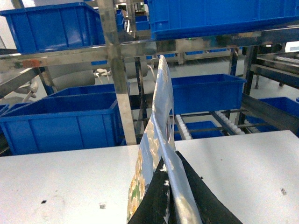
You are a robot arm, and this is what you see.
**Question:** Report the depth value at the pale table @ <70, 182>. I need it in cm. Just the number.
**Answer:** 55.8

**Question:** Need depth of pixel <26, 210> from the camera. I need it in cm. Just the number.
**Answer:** 48.3

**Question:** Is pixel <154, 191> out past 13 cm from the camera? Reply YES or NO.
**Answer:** NO

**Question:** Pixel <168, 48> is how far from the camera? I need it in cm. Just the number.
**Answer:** 51.9

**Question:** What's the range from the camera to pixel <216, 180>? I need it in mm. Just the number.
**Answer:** 514

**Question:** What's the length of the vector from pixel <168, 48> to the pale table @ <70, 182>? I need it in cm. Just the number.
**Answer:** 48.2

